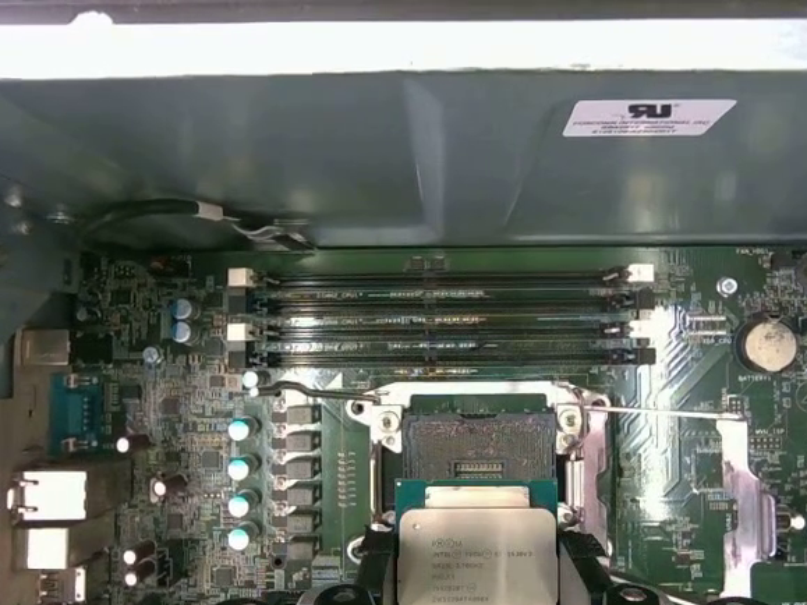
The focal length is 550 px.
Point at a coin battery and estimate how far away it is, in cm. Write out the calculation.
Location: (764, 343)
Endpoints: (736, 346), (797, 346)
Size in the image = 797 - 736 = 61 px
Real size ≈ 2.3 cm
Distance = focal length · real size / size in the image = 550 · 2.3 / 61 = 20.7 cm
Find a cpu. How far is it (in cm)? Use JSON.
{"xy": [477, 579], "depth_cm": 14.9}
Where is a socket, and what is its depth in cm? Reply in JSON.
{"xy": [481, 446], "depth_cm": 21.4}
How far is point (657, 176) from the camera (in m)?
0.145
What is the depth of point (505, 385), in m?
0.217
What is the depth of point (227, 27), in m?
0.071
